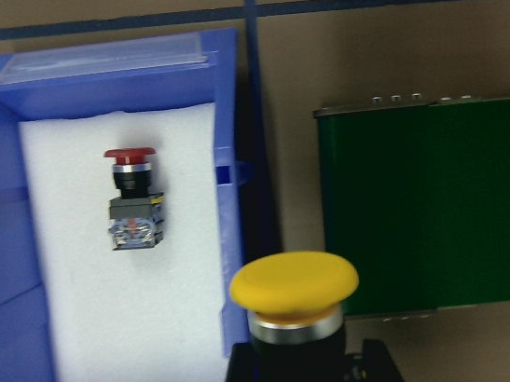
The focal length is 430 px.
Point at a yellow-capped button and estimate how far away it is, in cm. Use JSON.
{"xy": [289, 284], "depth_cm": 13.3}
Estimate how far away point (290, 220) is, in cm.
39.3
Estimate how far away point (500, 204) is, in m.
0.322
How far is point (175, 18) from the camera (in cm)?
37.4
